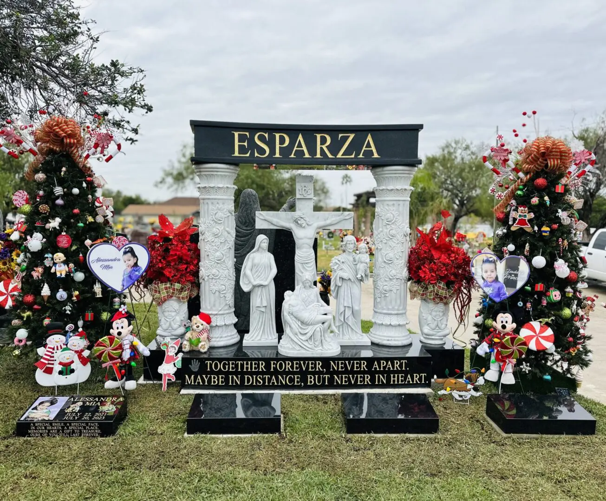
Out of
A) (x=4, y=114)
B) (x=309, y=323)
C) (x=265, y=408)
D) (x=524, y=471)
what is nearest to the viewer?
(x=524, y=471)

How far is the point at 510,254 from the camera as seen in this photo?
19.3ft

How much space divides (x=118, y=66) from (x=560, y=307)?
903cm

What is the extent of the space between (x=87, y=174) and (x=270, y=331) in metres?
3.31

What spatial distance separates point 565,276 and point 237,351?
4.24m

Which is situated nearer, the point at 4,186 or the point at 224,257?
the point at 224,257

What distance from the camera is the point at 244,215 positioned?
7.60 metres

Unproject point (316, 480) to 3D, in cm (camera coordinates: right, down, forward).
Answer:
(12, 199, 395)

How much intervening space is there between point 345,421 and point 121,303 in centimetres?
334

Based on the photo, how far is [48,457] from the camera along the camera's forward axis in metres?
4.32

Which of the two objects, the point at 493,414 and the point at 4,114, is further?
the point at 4,114

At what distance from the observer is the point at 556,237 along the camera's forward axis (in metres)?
5.71

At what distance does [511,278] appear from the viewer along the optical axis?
5.70 metres

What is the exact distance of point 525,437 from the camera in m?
4.79

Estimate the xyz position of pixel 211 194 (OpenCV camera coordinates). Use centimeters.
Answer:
(-122, -75, 607)

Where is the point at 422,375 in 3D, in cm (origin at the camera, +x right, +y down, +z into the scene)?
(154, 161, 586)

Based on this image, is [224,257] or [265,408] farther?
[224,257]

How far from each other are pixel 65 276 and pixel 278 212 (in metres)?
2.95

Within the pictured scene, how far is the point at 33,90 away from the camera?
8.79 metres

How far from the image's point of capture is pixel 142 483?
12.8 ft

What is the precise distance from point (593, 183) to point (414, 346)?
67.0 feet

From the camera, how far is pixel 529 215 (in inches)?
225

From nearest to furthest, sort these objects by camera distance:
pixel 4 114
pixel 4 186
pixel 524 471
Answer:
1. pixel 524 471
2. pixel 4 114
3. pixel 4 186
